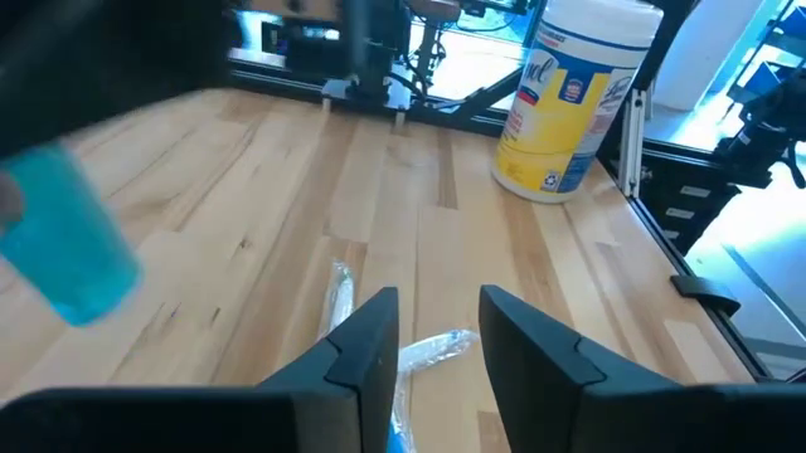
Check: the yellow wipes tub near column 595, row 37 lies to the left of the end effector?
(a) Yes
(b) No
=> (b) No
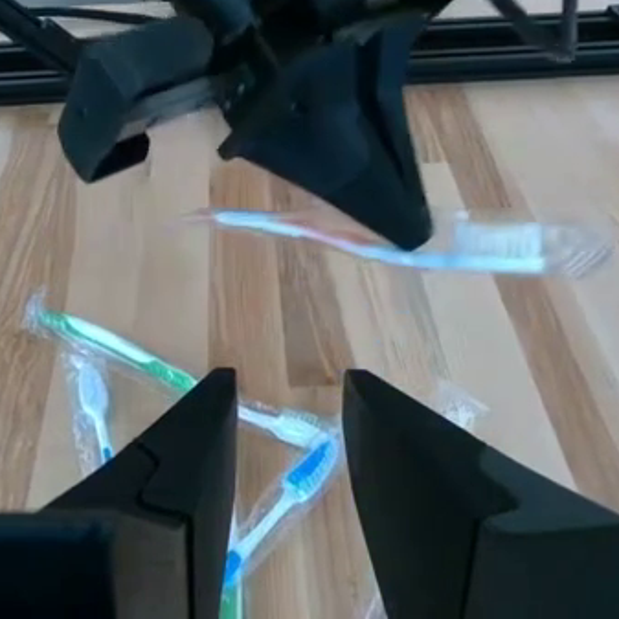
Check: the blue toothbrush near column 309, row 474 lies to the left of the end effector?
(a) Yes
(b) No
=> (b) No
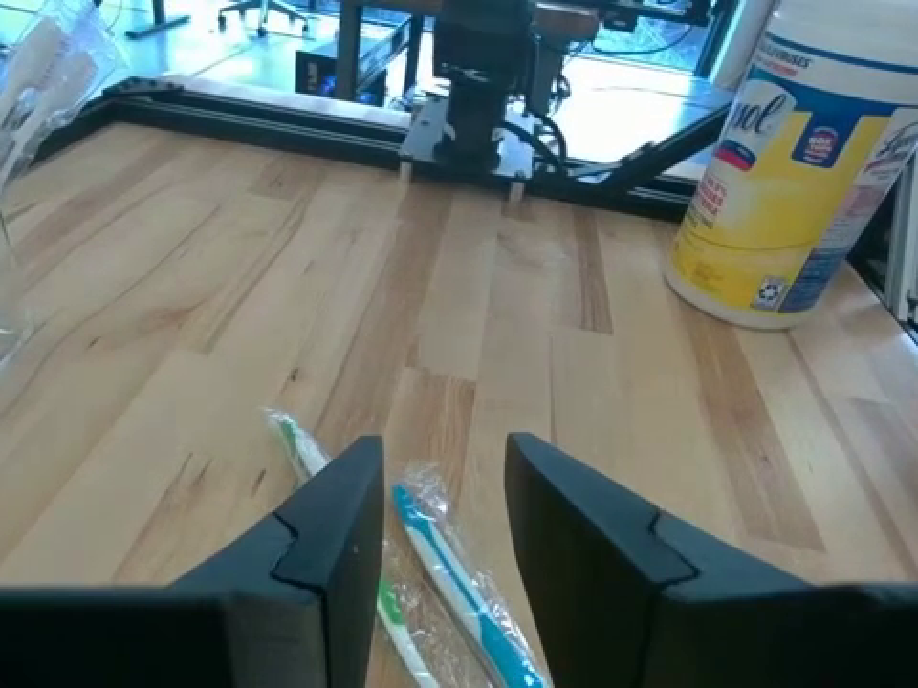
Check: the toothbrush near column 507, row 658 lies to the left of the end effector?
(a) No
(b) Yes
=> (a) No
